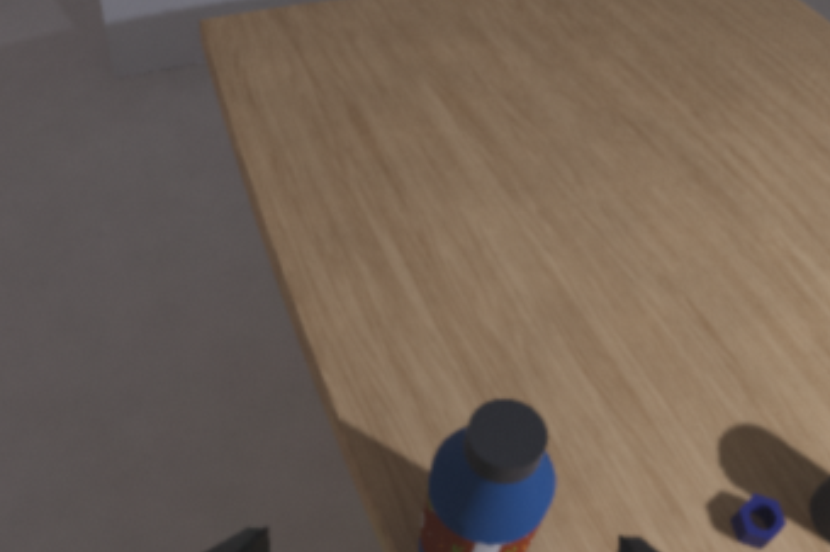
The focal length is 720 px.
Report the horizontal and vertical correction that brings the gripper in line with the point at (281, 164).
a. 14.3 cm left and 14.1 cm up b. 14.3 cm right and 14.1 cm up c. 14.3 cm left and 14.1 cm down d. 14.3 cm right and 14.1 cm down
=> a
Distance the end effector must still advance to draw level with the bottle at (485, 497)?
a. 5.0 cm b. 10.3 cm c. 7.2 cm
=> b
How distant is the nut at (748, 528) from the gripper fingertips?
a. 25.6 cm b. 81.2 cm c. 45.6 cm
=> a
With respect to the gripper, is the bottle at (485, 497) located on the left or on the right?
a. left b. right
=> b
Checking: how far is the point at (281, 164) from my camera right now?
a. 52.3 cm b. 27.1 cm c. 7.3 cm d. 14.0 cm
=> a
